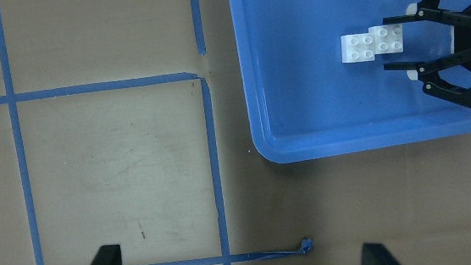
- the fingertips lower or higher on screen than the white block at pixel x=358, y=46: Lower.
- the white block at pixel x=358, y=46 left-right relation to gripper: Right.
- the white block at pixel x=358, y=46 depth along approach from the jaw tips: 30.3 cm.
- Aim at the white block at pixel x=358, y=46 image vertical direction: Up.
